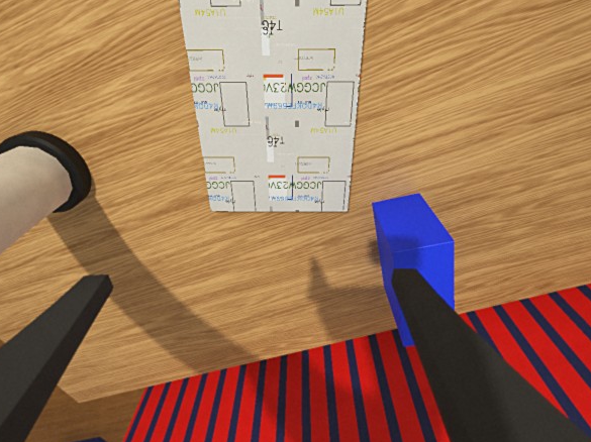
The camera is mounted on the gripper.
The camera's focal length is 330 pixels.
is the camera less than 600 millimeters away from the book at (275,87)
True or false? true
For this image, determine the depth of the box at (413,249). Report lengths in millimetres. approximately 294 millimeters
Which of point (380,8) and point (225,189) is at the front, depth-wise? point (380,8)
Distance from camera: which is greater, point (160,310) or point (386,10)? point (160,310)
